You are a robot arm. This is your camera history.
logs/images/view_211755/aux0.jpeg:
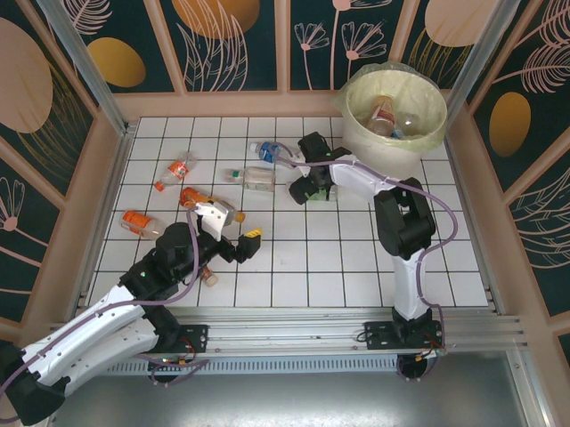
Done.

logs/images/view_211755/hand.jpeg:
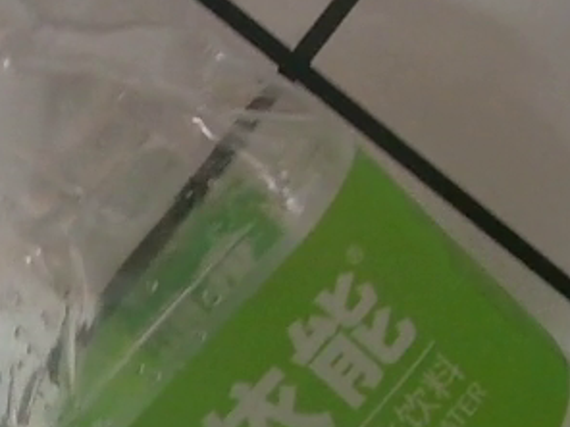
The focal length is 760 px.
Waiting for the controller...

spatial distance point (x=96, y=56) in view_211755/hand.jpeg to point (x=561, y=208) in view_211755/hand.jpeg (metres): 0.09
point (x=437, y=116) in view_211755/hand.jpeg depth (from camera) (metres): 0.14
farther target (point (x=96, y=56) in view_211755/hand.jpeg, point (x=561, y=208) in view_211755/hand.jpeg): point (x=561, y=208) in view_211755/hand.jpeg
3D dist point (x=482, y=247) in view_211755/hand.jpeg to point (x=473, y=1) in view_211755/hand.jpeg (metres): 0.05
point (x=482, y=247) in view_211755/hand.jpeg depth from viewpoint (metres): 0.15
